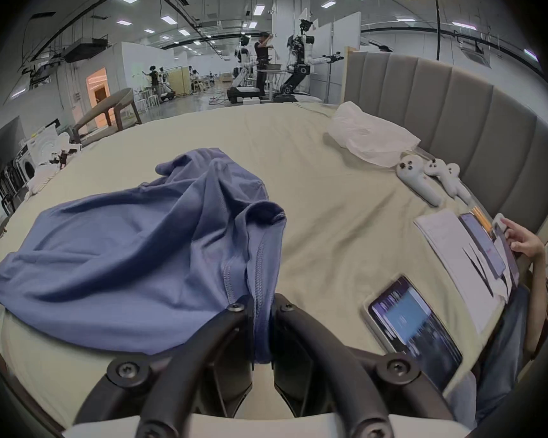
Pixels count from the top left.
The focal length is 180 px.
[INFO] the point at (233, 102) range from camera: 3.33 m
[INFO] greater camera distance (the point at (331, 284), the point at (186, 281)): The point at (331, 284)
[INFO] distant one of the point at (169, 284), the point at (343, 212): The point at (343, 212)
